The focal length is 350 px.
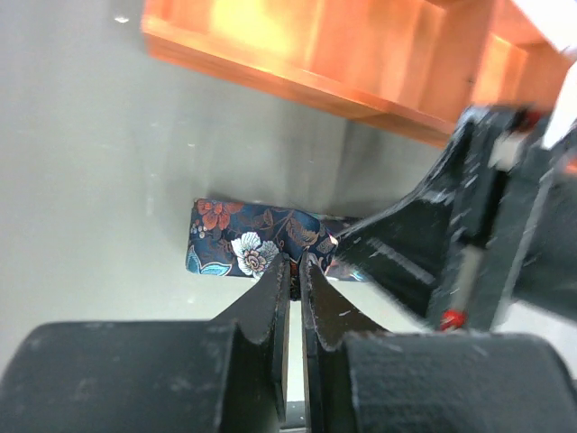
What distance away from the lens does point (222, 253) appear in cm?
15.6

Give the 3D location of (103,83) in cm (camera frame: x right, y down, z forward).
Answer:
(-9.9, -6.9, 18.1)

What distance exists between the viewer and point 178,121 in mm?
196

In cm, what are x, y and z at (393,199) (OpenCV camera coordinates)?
(7.2, -1.2, 25.3)

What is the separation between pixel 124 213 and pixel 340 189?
0.13 m

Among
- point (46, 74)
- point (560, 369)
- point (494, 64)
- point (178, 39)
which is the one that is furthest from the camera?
point (494, 64)

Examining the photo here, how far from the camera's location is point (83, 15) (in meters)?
0.17

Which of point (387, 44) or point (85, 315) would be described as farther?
point (387, 44)

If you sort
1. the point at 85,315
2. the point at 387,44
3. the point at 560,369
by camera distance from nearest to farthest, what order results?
the point at 560,369 < the point at 85,315 < the point at 387,44

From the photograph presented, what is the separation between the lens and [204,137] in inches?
7.97

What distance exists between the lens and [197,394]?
3.0cm

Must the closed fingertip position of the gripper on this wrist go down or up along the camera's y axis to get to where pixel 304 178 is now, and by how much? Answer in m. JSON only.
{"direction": "up", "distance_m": 0.044}

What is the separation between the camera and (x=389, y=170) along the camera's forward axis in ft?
0.81

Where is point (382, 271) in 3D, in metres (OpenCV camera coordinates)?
(0.048, 0.029, 0.187)

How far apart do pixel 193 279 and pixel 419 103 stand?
19.0cm

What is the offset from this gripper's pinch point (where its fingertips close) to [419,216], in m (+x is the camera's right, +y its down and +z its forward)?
(0.058, -0.019, 0.015)

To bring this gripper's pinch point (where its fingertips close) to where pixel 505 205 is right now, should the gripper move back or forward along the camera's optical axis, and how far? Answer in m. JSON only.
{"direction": "back", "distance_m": 0.032}

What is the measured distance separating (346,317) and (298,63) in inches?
6.74

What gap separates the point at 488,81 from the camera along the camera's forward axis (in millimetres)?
257

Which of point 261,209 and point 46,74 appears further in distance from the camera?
point 46,74

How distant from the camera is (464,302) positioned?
0.14 m

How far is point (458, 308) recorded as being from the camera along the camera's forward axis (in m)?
0.14

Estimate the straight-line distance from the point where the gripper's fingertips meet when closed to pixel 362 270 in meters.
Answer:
0.06

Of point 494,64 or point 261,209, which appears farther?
point 494,64

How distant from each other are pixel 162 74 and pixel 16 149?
82 mm

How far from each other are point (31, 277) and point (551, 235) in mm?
240

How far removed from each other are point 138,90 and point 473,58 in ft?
0.63
